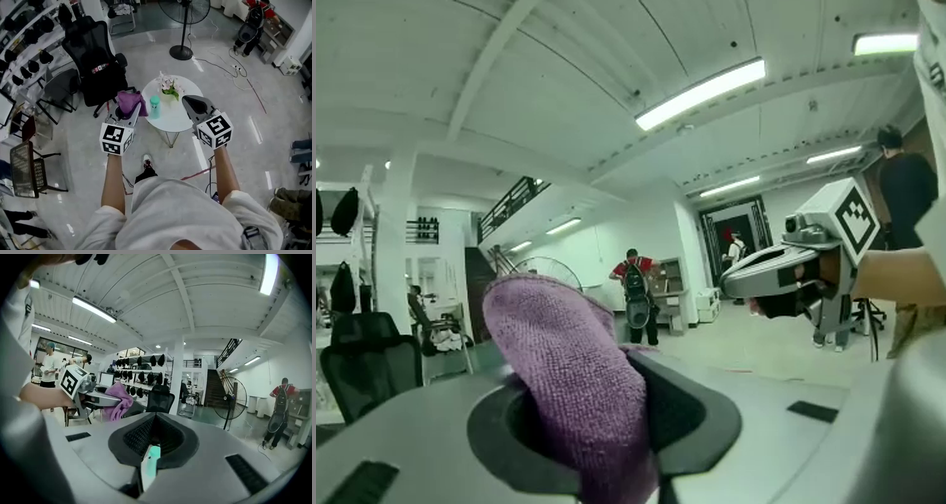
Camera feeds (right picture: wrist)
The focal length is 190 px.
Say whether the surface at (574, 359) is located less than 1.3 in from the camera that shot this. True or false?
false
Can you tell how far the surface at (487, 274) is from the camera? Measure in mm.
4354
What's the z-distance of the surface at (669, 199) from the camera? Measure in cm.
363.3
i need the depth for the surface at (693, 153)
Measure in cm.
301.5
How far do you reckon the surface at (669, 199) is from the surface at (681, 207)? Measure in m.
0.439
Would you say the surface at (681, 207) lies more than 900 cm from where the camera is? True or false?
false
